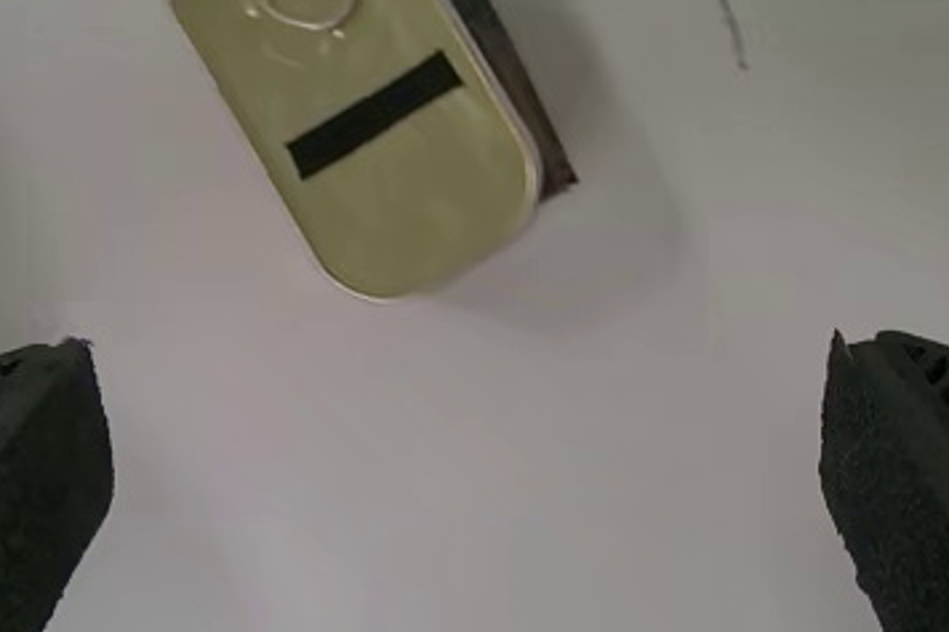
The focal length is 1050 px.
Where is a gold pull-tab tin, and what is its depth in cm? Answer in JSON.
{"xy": [382, 126], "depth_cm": 24.0}
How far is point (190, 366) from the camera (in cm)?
28.8
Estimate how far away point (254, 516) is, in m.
0.29
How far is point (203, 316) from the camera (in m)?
0.29
